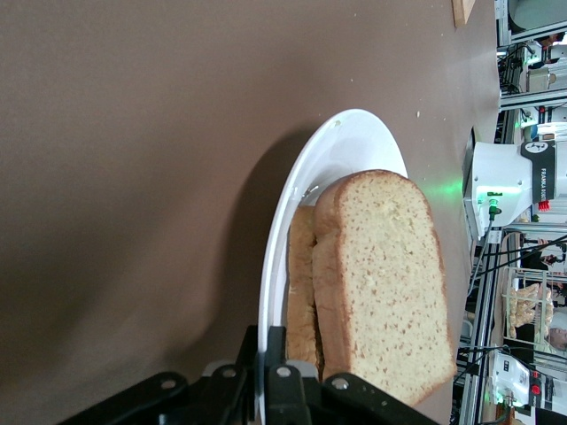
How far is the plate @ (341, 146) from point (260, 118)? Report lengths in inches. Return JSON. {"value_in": 2.1}
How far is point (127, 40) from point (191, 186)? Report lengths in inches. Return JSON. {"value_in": 2.3}
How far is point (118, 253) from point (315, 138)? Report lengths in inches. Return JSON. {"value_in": 3.8}
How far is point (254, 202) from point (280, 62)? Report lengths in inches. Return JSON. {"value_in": 3.3}
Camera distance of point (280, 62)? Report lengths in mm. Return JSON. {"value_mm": 198}
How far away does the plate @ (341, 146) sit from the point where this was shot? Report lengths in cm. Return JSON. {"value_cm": 20.6}
